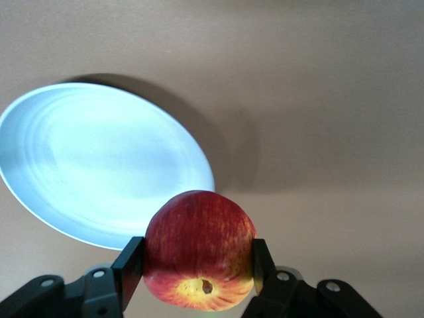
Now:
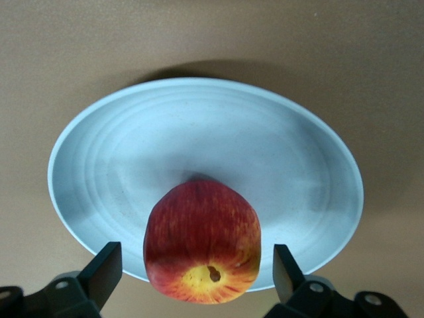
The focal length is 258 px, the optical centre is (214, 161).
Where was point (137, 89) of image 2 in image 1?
[52, 87]
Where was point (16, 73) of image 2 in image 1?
out of view
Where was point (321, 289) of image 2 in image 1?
on the gripper
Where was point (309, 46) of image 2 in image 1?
[168, 70]
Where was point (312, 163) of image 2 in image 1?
[183, 148]
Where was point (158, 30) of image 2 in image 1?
[72, 52]
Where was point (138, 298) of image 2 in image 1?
[75, 264]
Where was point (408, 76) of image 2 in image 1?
[233, 93]
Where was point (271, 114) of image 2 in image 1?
[149, 111]
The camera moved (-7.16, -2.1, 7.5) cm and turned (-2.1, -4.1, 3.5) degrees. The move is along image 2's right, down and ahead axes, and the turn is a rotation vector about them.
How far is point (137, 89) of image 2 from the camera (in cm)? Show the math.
In image 1: (52, 87)
Lens distortion: small
Corrected for the turn = (52, 87) rotated by (2.1, 4.1, -3.5) degrees = (71, 89)
Disparity in x = 71 − 137 = -66 px
Pixels from centre = 71 − 214 = -143 px
Depth = (focal length × move right − pixels from centre × move ahead) / disparity = (258 × (-7.16) − (-143) × 7.5) / (-66) = (-1847.28 − (-1072.5)) / (-66) = -774.78 / (-66) = 11.7 cm
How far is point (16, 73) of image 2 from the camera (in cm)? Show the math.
In image 1: out of view, so can't triangulate
Depth ≈ 14.2 cm
